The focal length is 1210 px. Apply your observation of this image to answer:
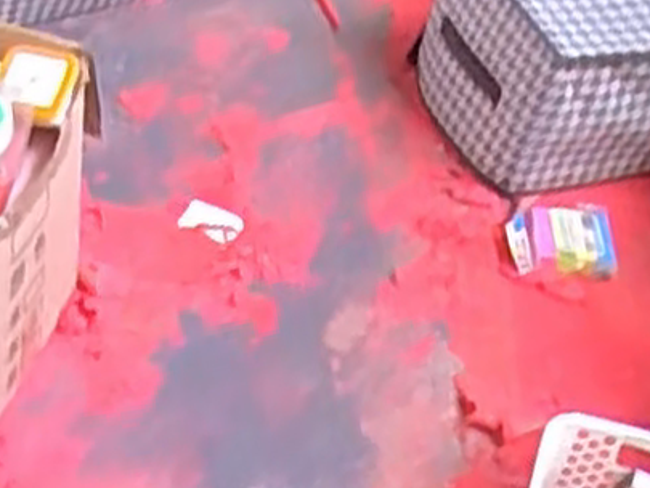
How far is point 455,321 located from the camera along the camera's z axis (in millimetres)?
1243

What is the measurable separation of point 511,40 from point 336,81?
0.835ft

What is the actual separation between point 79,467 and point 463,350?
40.1 centimetres

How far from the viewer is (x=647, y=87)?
1354 mm

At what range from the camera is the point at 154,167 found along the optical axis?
1.328 metres

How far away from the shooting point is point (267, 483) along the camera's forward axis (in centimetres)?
104.2

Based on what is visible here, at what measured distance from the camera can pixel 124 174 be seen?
1.332 m

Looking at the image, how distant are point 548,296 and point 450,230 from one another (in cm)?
12.8

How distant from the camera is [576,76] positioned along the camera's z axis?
129.8 centimetres

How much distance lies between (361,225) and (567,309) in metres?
0.232

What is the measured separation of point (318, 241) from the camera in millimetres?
1310

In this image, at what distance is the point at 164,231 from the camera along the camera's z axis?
4.176 feet

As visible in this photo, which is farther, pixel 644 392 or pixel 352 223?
pixel 352 223

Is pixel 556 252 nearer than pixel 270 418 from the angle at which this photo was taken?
No

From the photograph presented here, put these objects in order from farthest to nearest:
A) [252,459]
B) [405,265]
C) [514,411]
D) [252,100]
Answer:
[252,100] → [405,265] → [514,411] → [252,459]

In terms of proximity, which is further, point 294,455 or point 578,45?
point 578,45

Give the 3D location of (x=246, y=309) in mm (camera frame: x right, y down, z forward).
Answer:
(-79, 65, 1204)

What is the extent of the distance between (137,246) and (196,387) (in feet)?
0.697

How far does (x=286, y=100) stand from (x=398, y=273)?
0.330 metres

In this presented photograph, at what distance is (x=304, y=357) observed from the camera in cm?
116.3

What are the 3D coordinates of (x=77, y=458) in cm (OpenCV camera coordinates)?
(-21.5, 18.7, 103.3)

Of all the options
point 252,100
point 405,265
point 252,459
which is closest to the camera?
point 252,459

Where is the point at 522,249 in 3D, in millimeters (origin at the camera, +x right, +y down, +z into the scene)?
(206, 6, 1330)
